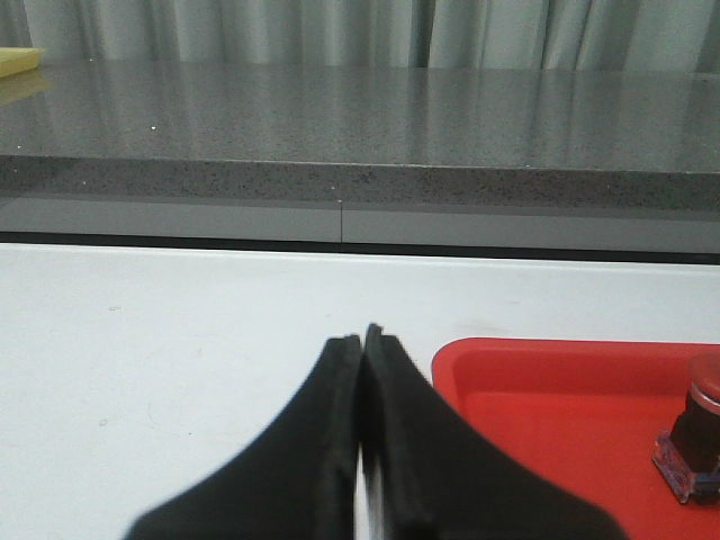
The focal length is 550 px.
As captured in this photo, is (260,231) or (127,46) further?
(127,46)

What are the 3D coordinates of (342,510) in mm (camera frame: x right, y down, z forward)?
(-2, 34, 72)

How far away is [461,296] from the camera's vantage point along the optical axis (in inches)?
19.56

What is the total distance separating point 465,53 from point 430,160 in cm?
66.5

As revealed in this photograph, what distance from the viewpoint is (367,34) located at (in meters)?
1.114

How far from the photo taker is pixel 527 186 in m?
0.522

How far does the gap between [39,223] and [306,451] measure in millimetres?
602

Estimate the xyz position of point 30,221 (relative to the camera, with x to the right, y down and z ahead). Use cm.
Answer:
(-34.2, -2.5, 57.7)

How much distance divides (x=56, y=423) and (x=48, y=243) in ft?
0.972

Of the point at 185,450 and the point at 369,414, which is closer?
the point at 369,414

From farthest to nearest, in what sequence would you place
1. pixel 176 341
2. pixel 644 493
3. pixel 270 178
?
1. pixel 270 178
2. pixel 176 341
3. pixel 644 493

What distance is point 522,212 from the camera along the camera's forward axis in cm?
53.9

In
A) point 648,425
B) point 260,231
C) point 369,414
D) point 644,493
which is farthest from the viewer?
point 260,231

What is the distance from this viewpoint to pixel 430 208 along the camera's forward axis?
543 millimetres

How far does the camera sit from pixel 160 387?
38.3 centimetres

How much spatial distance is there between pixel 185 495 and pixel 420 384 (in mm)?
44

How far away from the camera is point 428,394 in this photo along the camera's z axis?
0.093 m

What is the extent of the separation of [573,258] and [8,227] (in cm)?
58.6

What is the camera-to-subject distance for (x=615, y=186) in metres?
0.516

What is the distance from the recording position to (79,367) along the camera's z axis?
402 mm

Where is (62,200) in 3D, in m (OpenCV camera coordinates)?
(-0.302, -0.045, 0.564)

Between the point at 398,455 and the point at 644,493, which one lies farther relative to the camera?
the point at 644,493

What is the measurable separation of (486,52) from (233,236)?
2.431ft
